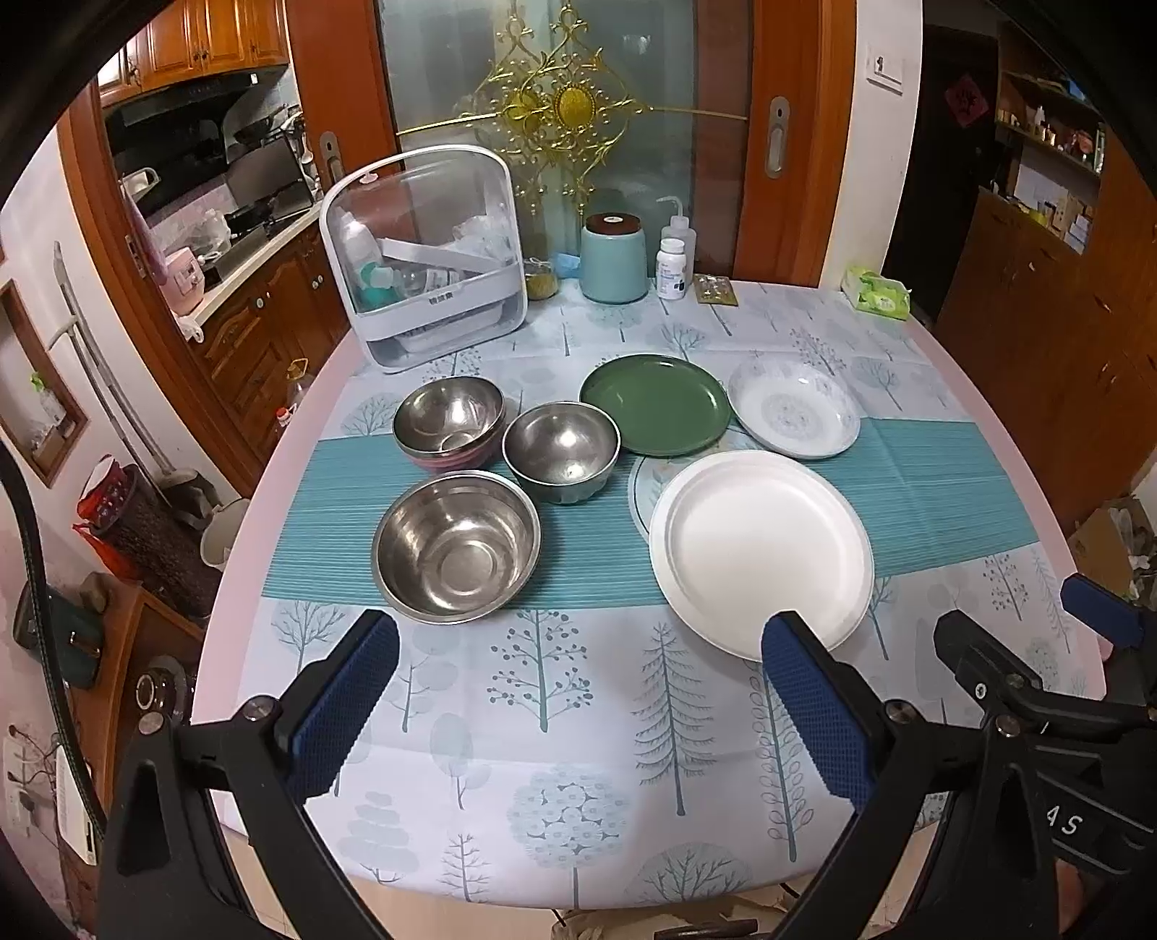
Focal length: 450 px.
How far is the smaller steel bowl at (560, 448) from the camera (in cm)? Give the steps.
True size ≈ 10.9 cm
Edges: (505, 432), (612, 468)
Apparent size = √((612 − 505)² + (468 − 432)²) = 113 px
Distance = focal length × true size / apparent size = 450 × 10.9 / 113 = 43.4 cm
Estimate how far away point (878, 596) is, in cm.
35.3
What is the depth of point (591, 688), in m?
0.328
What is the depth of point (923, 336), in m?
0.639
